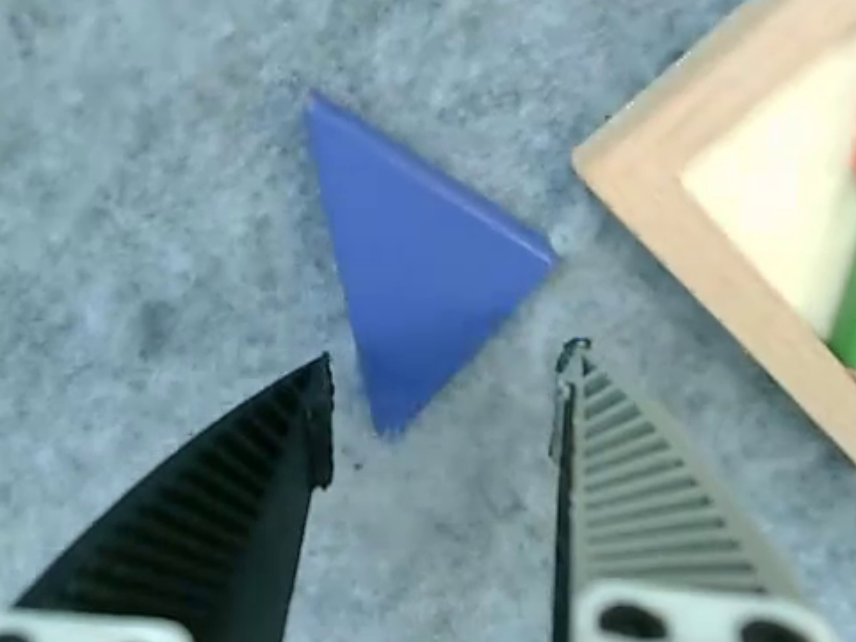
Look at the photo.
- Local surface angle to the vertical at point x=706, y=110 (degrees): 85 degrees
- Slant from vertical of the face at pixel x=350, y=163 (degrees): 89 degrees
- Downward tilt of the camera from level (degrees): 57 degrees
